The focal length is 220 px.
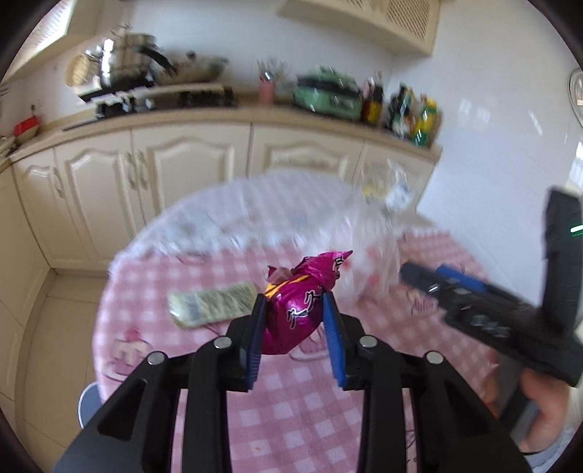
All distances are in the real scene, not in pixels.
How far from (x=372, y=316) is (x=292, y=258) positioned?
11.2 cm

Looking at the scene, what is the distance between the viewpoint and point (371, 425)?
40 mm

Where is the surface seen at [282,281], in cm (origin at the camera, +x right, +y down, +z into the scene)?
(-0.6, 2.1, 12.2)

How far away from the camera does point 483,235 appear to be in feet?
2.14

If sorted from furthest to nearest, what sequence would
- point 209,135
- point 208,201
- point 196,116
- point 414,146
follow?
1. point 414,146
2. point 209,135
3. point 196,116
4. point 208,201

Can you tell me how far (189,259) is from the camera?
0.23 meters

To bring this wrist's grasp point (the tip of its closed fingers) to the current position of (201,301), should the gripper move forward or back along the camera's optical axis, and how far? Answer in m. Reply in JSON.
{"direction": "forward", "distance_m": 0.060}

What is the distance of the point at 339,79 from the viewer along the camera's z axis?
686 millimetres

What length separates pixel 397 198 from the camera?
12.85 inches

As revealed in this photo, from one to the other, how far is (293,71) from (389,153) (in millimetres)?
705

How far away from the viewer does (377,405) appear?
1.78 inches

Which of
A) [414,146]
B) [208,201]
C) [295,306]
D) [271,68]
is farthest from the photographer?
[271,68]

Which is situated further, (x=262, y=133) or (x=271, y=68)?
(x=271, y=68)

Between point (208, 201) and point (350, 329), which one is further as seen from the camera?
point (208, 201)

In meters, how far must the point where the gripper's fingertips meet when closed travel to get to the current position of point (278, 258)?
0.13

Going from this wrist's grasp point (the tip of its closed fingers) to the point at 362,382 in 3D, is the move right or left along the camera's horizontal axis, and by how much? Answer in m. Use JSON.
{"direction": "right", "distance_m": 0.023}

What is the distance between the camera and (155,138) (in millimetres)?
572

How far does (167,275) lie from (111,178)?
0.73m

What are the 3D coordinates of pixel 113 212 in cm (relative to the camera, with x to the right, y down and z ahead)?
(-73.6, -12.6, 68.9)

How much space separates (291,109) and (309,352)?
2.843 ft

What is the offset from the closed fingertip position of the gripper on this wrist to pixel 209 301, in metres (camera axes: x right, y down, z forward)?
(-0.078, 0.019, 0.063)

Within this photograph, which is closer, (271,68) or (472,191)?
(472,191)

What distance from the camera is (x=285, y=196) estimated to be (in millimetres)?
372

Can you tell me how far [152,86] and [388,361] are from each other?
1.16 metres

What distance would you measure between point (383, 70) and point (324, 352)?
1.54 m

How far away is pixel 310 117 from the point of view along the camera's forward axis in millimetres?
691

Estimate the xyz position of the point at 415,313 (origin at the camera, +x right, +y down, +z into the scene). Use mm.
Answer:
(142, 82, 224)
